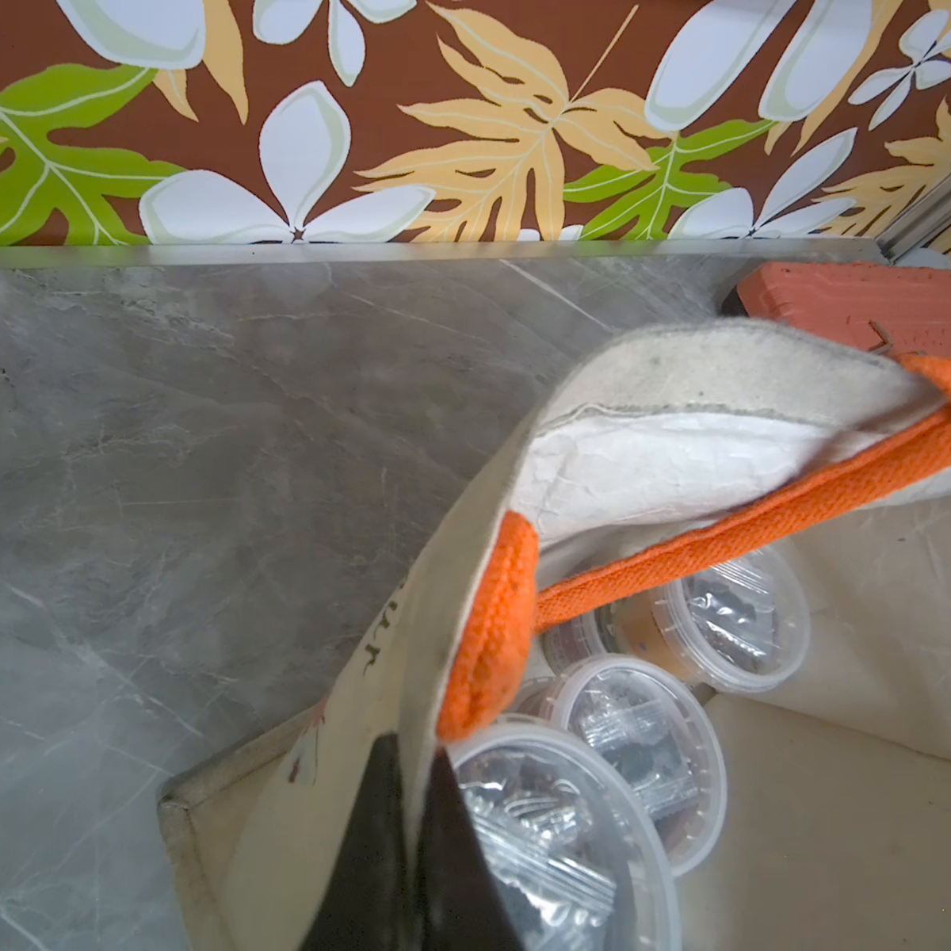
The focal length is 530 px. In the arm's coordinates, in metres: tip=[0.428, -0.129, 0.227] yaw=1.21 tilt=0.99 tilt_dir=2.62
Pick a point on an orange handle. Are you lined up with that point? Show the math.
Orange handle: at (497, 628)
Where the gripper would land if lowered straight down: (310, 778)
Offset right in the picture ≈ 0.009 m
Offset up in the picture ≈ 0.018 m
Picture right, in the arm's axes = (cos(yaw), sin(yaw)) = (cos(1.21), sin(1.21)) = (0.353, 0.936)
Picture up, in the arm's axes = (-sin(yaw), cos(yaw)) = (-0.936, 0.353)
Move = offset right × picture right + offset up × picture up = 0.009 × (0.353, 0.936) + 0.018 × (-0.936, 0.353) = (-0.014, 0.015) m
Goal = tip + move = (0.428, -0.129) + (-0.014, 0.015) = (0.414, -0.114) m
Distance to move = √((-0.014)² + 0.015²) = 0.021 m
Lined up (within 0.02 m)? 0.021 ≥ 0.02, so no
